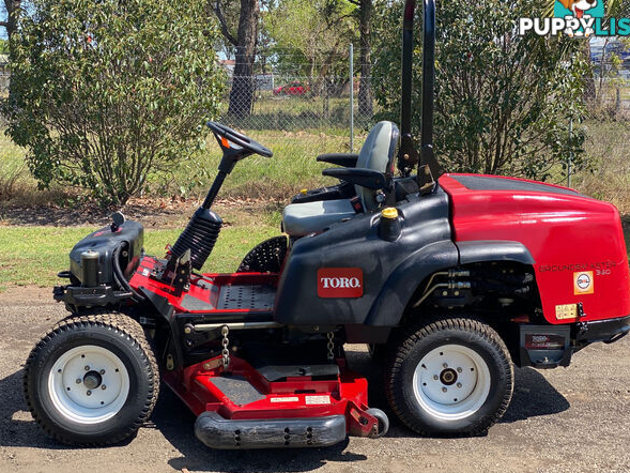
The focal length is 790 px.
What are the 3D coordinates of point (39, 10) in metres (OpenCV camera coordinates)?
(-3.44, -2.82, 9.78)

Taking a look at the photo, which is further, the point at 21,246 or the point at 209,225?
the point at 21,246

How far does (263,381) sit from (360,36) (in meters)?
23.1

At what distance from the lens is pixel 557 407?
4.72 meters

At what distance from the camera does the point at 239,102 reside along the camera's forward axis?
12.9 meters

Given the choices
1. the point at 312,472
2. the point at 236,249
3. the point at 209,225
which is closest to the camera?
the point at 312,472

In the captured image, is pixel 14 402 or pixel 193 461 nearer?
pixel 193 461

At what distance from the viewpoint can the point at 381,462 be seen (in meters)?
3.98

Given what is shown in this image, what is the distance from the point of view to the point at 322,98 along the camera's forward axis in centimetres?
1274

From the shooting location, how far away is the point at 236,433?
3.85 metres

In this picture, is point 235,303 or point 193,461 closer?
point 193,461

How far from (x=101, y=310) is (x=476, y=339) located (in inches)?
79.8

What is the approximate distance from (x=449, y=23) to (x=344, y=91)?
16.3ft

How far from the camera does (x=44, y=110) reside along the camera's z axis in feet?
32.5

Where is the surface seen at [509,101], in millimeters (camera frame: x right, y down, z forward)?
(2290, -1592, 9217)

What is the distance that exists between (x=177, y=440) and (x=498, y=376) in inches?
69.2

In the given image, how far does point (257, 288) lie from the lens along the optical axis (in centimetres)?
507

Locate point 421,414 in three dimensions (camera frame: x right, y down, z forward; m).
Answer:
(0.58, 0.96, 4.23)

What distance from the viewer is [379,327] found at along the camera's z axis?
13.8 ft

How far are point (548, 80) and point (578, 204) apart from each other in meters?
5.25

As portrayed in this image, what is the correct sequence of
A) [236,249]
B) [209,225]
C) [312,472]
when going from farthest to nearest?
[236,249]
[209,225]
[312,472]

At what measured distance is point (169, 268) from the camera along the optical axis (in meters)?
4.70

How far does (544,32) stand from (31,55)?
6.19m
